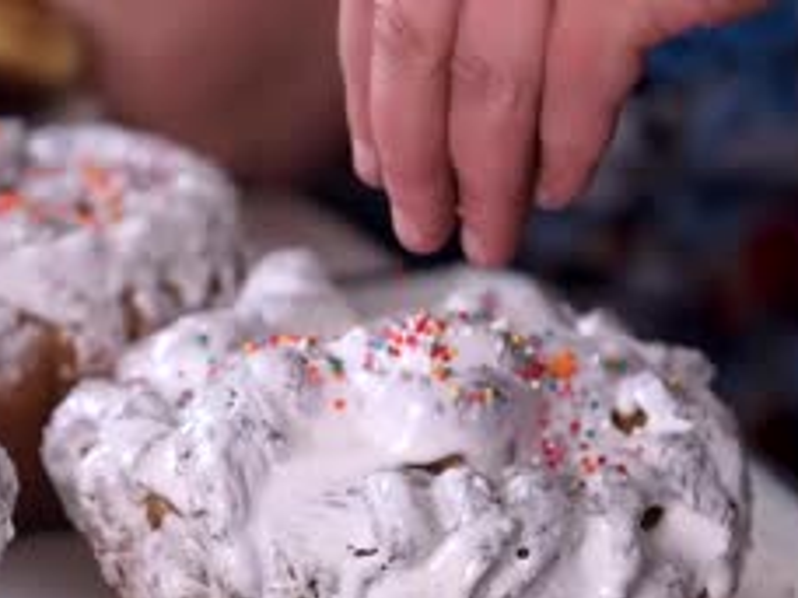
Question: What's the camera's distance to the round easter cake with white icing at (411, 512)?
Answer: 0.725 metres

